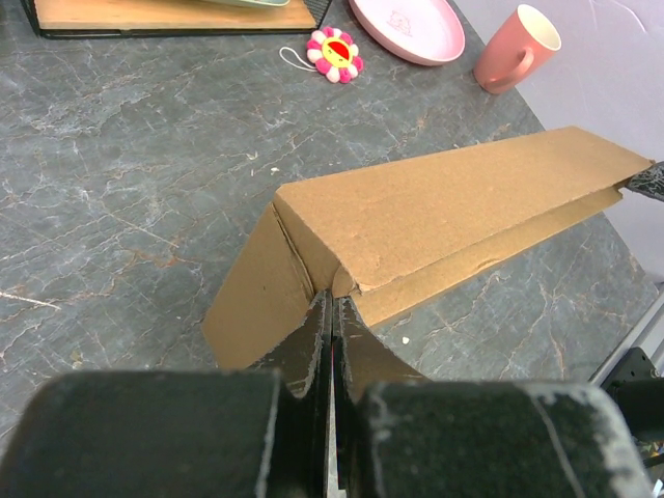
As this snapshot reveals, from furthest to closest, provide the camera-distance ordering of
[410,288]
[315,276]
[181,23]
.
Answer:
1. [181,23]
2. [410,288]
3. [315,276]

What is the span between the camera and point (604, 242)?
1.964ft

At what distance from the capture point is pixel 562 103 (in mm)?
662

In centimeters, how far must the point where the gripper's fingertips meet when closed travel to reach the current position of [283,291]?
3.5

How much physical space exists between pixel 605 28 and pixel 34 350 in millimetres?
781

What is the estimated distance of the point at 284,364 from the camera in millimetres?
85

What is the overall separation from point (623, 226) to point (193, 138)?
66.4 cm

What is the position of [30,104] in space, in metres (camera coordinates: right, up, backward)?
(-0.240, 0.114, -0.314)

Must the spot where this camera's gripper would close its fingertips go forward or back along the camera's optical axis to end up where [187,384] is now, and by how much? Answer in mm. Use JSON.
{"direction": "back", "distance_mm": 115}

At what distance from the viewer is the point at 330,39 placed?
478mm

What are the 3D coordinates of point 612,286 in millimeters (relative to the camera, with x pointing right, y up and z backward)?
(383, -51, -561)

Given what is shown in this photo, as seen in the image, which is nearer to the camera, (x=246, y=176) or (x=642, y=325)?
(x=246, y=176)

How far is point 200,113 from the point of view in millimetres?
379

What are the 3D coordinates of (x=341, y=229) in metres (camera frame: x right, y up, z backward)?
(0.001, 0.008, -0.150)

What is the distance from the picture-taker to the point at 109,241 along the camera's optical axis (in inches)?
11.75

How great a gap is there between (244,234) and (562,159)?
0.244 meters

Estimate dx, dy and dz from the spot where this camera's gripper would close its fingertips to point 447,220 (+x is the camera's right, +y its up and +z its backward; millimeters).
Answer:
(47, 31, -20)

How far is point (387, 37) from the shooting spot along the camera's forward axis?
0.526 m

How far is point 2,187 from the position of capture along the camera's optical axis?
0.282 m

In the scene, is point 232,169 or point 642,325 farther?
point 642,325

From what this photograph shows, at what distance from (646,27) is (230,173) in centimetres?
60.9

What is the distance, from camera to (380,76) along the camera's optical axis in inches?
20.64

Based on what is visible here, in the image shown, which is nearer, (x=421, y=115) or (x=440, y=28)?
(x=421, y=115)

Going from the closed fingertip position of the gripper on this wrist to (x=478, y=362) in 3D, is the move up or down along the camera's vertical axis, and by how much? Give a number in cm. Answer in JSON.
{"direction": "down", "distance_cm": 9.3}

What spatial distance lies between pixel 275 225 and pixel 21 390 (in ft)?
0.674

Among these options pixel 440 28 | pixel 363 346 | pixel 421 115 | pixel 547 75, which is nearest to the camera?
pixel 363 346

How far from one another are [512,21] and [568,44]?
0.144 m
